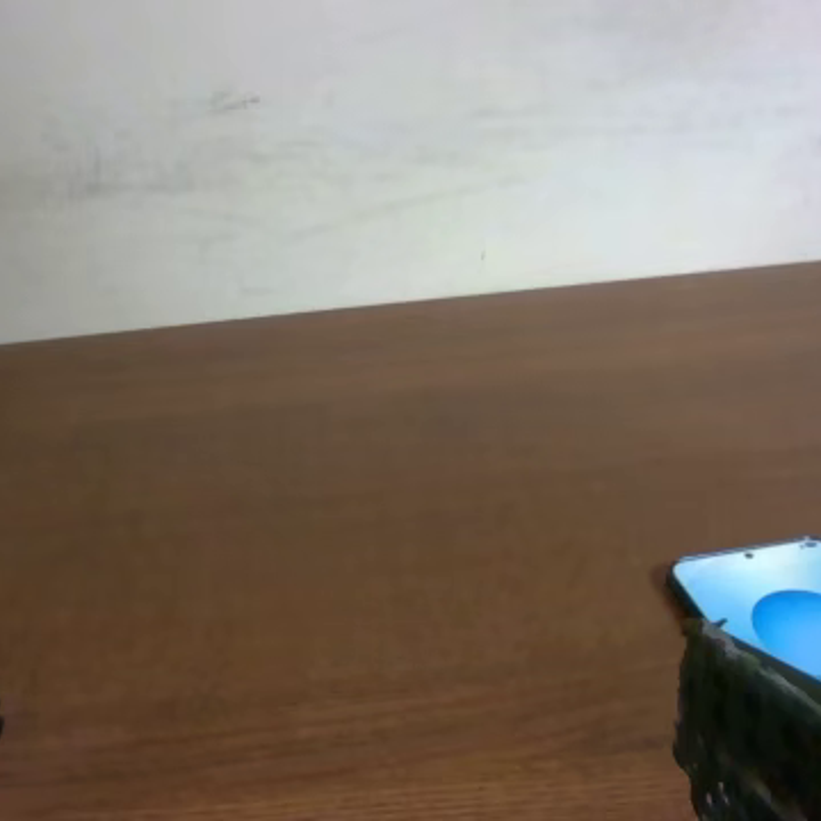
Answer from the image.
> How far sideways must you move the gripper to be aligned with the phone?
18.9 cm right
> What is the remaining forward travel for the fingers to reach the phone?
16.8 cm
